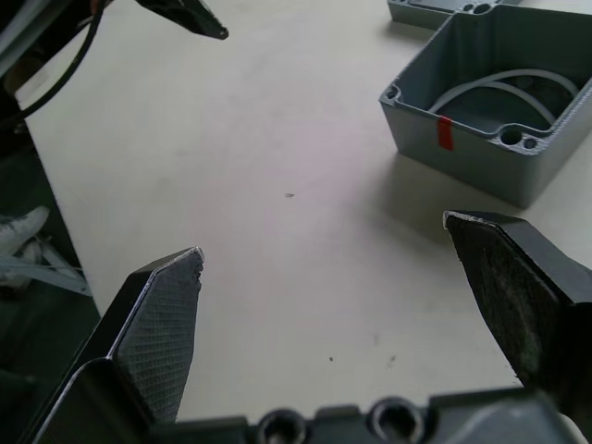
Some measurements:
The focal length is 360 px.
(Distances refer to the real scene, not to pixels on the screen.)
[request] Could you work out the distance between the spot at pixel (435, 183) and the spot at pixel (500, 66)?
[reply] Around 84 millimetres
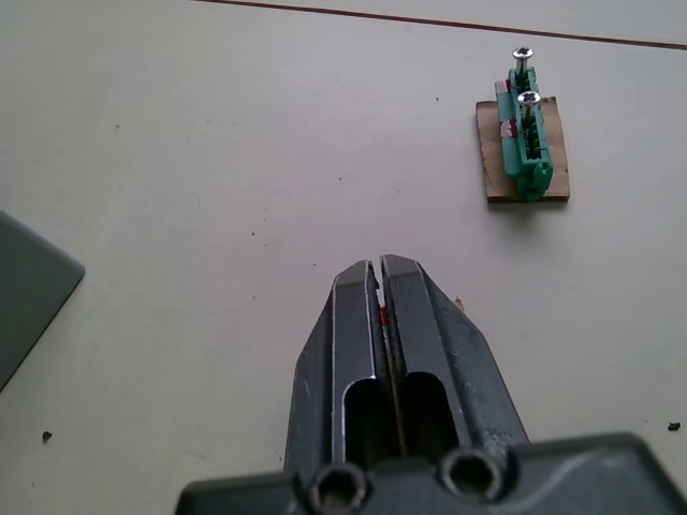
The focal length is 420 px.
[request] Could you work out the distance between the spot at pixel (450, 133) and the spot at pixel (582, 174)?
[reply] Around 47 millimetres
